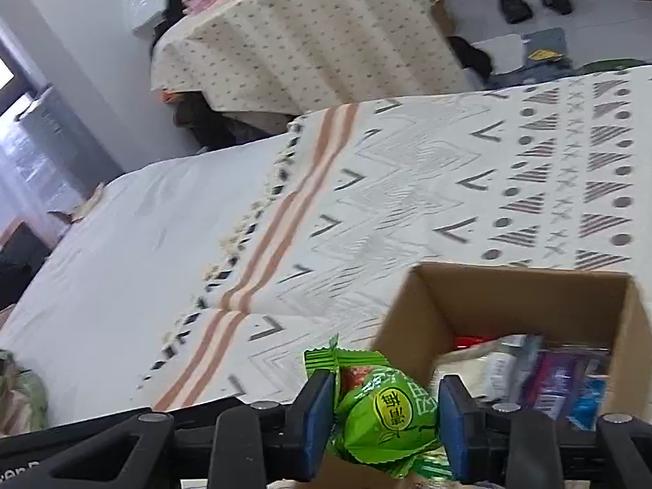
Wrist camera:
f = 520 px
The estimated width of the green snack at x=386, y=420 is 1.0 inches.
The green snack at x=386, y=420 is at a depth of 4.8 inches.
